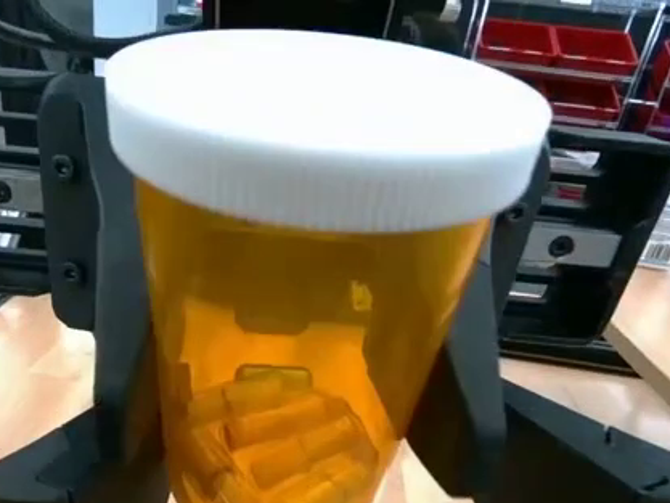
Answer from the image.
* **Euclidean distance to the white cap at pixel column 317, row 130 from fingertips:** 7.2 cm
